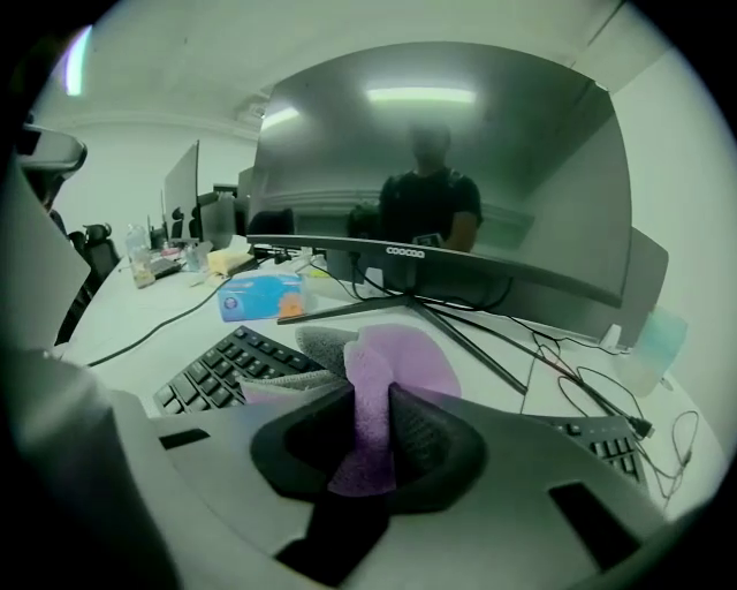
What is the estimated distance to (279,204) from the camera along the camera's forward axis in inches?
9.98

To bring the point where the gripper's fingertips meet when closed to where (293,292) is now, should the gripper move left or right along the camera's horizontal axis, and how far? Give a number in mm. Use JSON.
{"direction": "left", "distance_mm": 124}

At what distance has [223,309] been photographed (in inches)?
9.10

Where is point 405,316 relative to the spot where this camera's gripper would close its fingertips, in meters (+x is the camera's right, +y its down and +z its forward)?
(0.062, -0.019, 0.186)

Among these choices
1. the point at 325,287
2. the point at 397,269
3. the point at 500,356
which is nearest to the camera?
the point at 500,356

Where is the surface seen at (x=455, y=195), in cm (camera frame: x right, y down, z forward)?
(9.2, -11.4, 17.0)

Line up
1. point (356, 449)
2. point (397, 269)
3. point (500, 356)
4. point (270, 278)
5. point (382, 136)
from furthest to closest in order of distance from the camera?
1. point (397, 269)
2. point (270, 278)
3. point (500, 356)
4. point (382, 136)
5. point (356, 449)

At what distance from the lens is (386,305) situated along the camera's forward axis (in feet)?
0.987

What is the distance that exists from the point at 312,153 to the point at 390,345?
0.945ft

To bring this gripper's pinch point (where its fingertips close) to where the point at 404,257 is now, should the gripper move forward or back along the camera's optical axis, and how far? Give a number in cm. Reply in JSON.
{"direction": "forward", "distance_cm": 10.0}

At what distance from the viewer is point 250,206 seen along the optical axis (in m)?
0.282

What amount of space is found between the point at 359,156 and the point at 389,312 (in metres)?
0.242

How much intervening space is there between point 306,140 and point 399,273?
0.294m

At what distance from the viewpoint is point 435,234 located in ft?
0.613

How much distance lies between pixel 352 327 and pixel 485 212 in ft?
0.753

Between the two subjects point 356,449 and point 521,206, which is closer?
point 356,449

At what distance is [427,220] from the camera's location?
0.186m

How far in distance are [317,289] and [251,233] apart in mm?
181

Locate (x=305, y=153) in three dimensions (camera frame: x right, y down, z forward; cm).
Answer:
(-10.5, -22.2, 21.8)

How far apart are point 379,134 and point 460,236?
169 mm

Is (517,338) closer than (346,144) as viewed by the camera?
No

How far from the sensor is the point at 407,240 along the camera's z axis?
0.200 meters

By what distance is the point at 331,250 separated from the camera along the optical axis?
402mm

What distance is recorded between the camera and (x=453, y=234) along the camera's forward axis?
0.180 m

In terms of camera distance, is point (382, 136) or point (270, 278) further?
point (270, 278)

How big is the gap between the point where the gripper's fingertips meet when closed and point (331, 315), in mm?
181

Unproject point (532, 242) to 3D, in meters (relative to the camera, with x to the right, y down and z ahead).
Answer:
(0.178, -0.060, 0.151)
